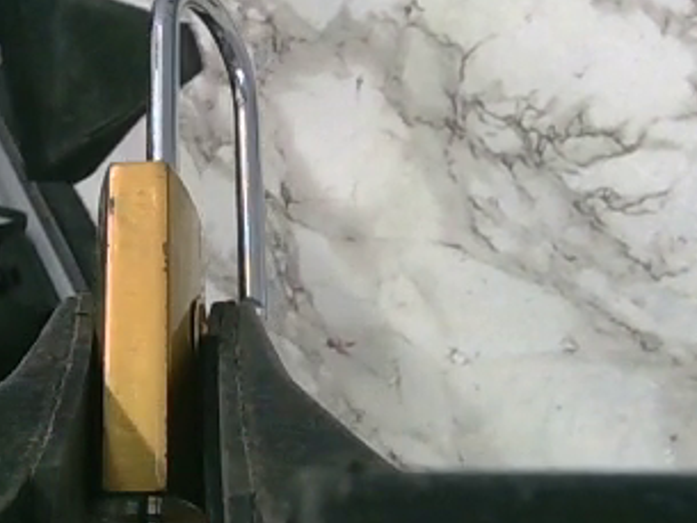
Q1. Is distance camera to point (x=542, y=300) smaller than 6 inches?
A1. no

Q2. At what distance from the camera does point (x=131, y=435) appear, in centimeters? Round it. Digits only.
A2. 11

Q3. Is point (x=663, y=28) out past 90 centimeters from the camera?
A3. no

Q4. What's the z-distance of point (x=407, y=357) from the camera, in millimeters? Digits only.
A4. 396

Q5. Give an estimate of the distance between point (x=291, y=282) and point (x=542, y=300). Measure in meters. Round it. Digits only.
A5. 0.12

